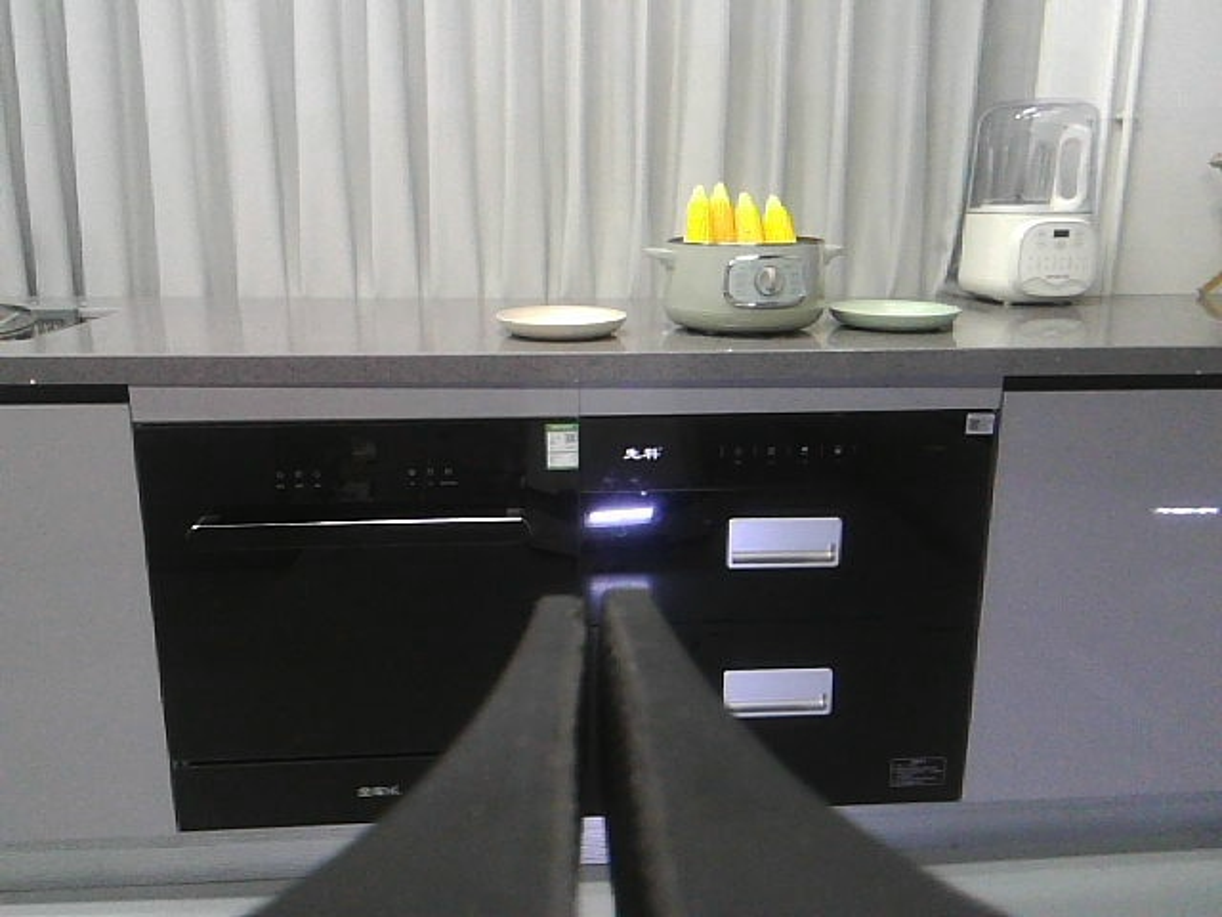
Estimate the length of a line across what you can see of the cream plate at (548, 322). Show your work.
Physical span ≈ 17.4 cm
Endpoints: (501, 322), (623, 322)
Span in the image = 623 − 501 = 122 px
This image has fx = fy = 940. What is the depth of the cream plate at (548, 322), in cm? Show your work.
Distance = focal length × physical span ÷ span in the image = 940 × 17.4 ÷ 122 = 134.1 cm
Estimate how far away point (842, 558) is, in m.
1.35
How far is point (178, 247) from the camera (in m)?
1.80
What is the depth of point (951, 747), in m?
1.44
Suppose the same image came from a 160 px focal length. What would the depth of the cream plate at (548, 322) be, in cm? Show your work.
Distance = focal length × physical span ÷ span in the image = 160 × 17.4 ÷ 122 = 22.8 cm
